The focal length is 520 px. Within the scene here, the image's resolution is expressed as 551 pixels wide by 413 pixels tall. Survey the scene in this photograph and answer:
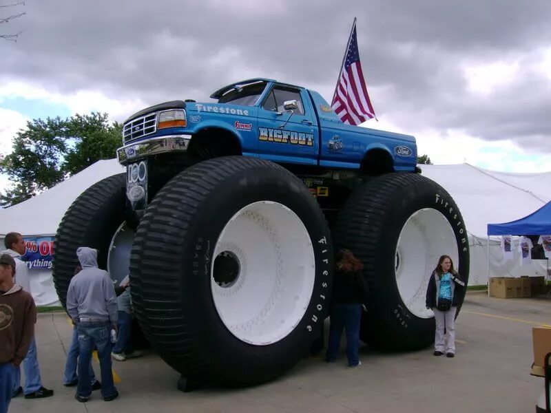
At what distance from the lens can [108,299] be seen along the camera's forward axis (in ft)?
17.8

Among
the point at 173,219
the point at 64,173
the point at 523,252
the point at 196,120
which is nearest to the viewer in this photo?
the point at 173,219

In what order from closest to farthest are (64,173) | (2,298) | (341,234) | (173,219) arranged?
(2,298), (173,219), (341,234), (64,173)

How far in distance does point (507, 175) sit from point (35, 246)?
66.8 ft

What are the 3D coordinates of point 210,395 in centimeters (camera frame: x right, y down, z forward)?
(-68, 198, 542)

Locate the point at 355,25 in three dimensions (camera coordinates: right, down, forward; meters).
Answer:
(1.98, -4.49, 12.86)

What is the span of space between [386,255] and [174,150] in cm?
317

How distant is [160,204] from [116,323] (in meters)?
1.40

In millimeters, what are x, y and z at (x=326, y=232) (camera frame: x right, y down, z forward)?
(639, 322, 6441)

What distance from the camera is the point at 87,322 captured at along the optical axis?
5.33m

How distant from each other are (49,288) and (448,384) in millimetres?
12250

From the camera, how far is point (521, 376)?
20.5 ft

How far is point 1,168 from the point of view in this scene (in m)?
42.2

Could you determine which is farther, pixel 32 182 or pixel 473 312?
pixel 32 182

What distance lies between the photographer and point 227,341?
5375 millimetres

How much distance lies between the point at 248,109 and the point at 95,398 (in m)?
3.82

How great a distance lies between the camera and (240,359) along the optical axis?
5.45 metres

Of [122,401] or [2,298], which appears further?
[122,401]

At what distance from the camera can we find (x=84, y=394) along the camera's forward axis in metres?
5.38

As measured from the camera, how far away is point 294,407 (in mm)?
5094

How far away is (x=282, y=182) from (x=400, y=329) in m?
2.81

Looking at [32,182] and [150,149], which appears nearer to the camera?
[150,149]

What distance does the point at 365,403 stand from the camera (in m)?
5.21
